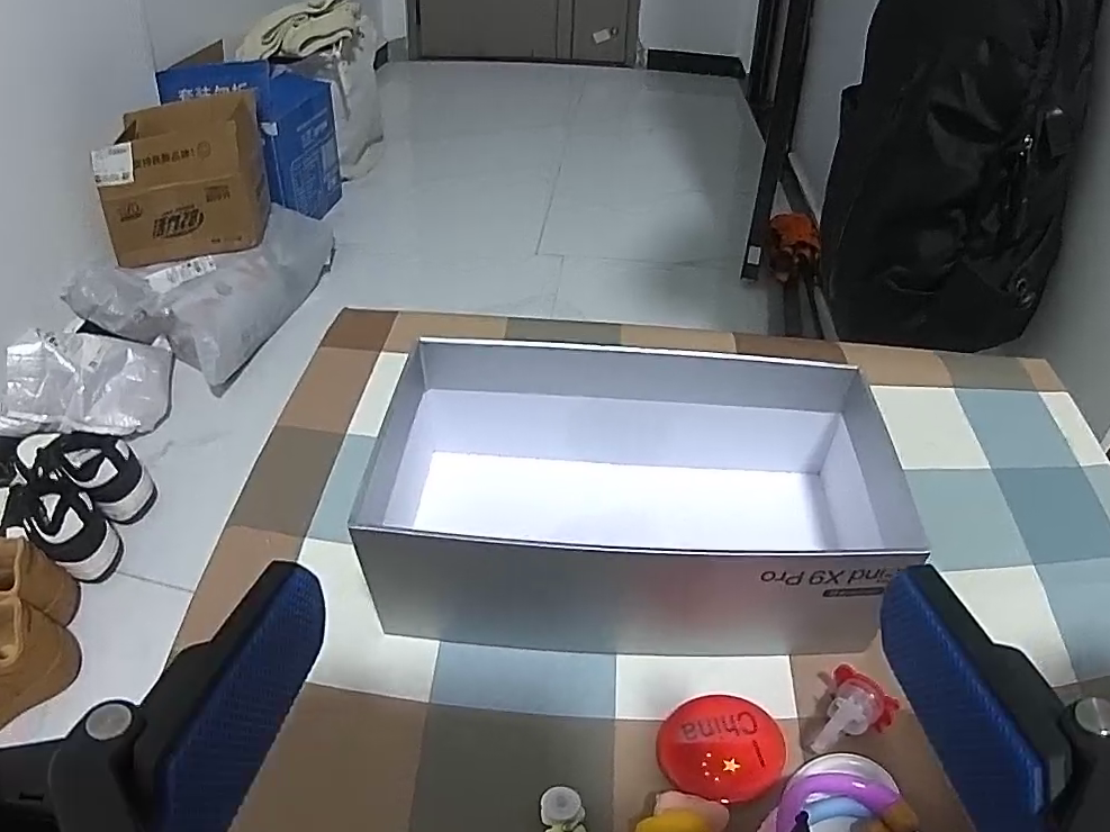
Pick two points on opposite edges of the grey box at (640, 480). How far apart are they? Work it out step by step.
Physical span ≈ 11.4 cm
Edges: (632, 652), (647, 349)
Span in pixels = √((647 − 632)² + (652 − 349)²) = 303 px
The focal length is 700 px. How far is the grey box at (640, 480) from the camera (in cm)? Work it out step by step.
Depth = focal length × physical span ÷ span in pixels = 700 × 11.4 ÷ 303 = 26.3 cm
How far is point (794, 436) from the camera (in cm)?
29.1
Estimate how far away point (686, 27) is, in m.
2.221
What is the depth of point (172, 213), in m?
0.908
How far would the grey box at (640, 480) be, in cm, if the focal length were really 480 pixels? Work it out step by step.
Depth = focal length × physical span ÷ span in pixels = 480 × 11.4 ÷ 303 = 18.1 cm
